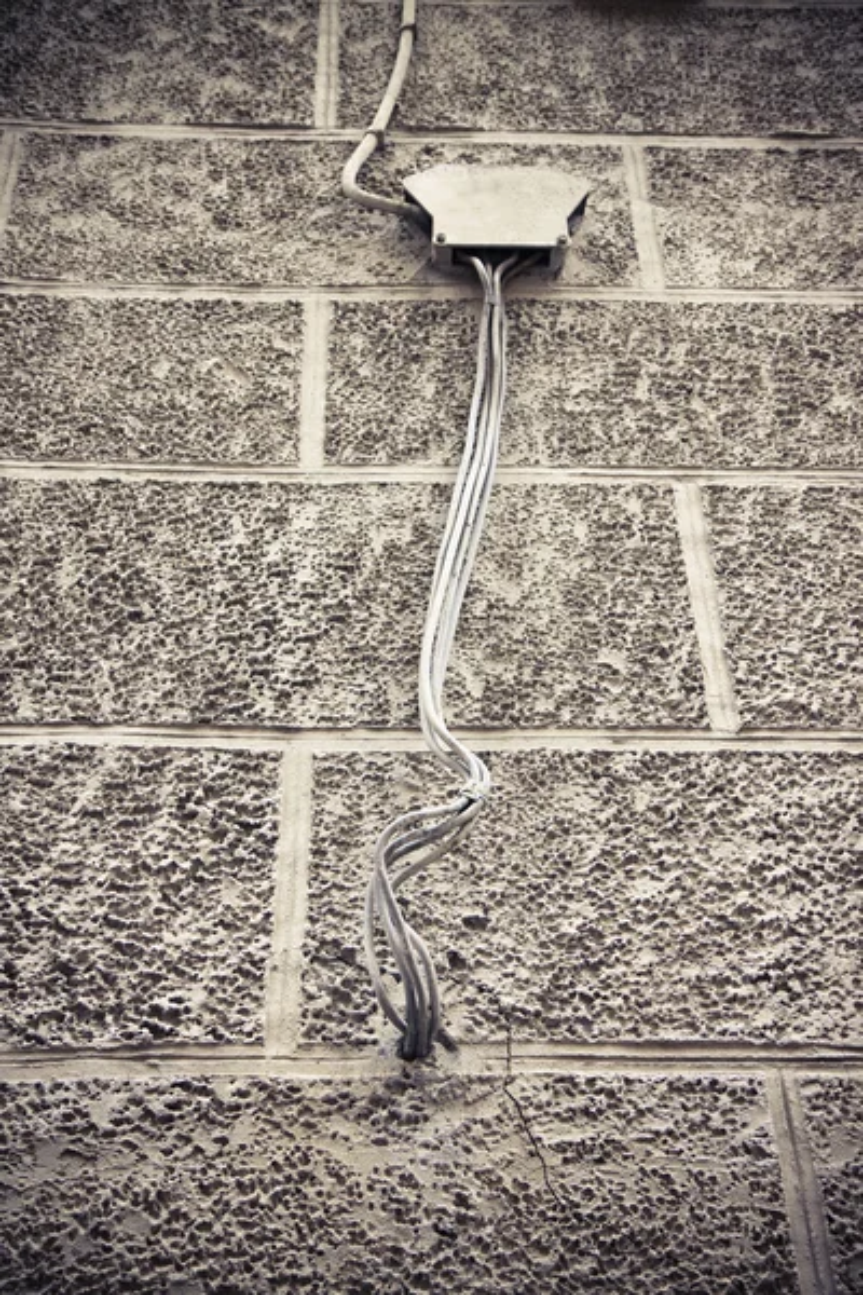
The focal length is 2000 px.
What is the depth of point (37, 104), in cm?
258.1
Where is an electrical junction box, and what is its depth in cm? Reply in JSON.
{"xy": [499, 210], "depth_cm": 241.9}
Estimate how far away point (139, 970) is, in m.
1.92
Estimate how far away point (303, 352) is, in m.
2.36
